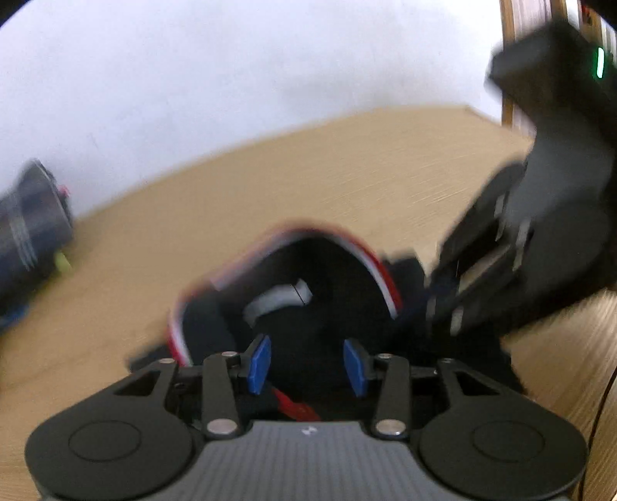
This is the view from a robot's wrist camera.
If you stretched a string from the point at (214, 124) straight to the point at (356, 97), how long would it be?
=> Approximately 404 millimetres
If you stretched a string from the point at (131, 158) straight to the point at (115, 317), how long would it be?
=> Approximately 457 millimetres
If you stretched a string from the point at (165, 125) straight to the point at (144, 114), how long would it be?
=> Approximately 63 millimetres
